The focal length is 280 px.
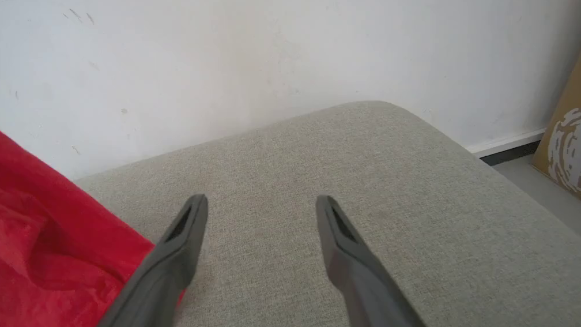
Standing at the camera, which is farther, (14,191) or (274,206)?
(274,206)

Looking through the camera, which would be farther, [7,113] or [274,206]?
[7,113]

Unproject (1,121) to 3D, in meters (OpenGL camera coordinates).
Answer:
(-0.512, 0.075, -0.442)

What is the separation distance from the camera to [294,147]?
1.233 ft

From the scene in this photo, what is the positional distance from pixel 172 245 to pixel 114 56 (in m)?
0.476

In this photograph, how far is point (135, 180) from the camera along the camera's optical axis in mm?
370

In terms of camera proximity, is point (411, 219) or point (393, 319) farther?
point (411, 219)

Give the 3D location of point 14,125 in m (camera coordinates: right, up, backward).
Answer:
(-0.494, 0.069, -0.451)

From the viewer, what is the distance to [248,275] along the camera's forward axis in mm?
229

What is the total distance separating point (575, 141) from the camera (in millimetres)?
633

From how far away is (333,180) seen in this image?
1.022 ft

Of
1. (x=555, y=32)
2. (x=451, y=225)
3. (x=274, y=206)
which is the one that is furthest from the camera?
(x=555, y=32)

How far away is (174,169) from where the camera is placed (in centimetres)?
37.5

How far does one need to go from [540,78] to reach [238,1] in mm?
689

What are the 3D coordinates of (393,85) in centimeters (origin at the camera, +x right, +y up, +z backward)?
(20.4, 15.6, -59.5)

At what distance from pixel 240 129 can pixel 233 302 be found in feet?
1.310

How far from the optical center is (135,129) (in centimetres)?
51.1

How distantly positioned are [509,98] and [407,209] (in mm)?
610

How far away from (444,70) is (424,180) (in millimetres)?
407

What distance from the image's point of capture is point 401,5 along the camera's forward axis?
504 mm

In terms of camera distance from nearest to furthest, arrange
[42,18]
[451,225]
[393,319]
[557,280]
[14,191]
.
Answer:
[393,319], [14,191], [557,280], [451,225], [42,18]

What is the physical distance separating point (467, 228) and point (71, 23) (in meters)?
0.563

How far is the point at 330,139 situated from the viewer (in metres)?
0.380
